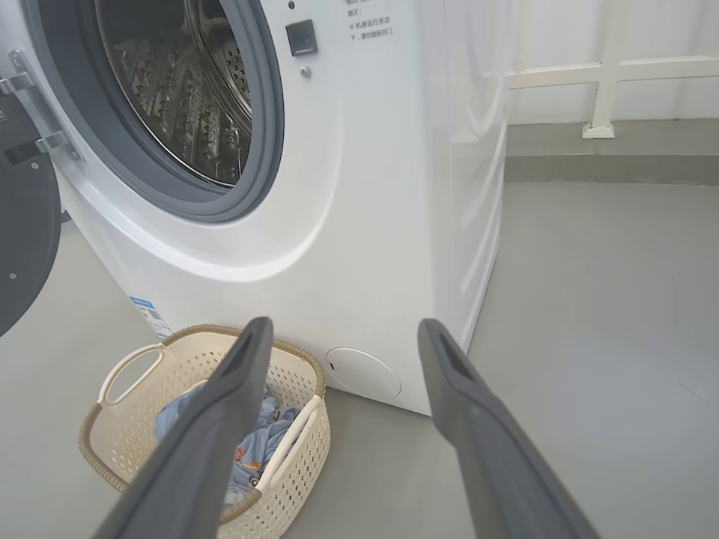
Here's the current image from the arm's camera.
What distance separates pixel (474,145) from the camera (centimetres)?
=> Approximately 42.4 centimetres.
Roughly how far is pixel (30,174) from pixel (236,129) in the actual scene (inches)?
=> 12.9 inches
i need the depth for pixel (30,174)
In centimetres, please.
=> Pixel (30,174) sits about 45.8 centimetres away.
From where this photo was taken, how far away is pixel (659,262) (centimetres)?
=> That's 70.9 centimetres.
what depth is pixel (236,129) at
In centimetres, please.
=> 67.3 centimetres from the camera.
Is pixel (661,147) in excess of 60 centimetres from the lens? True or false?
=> True.
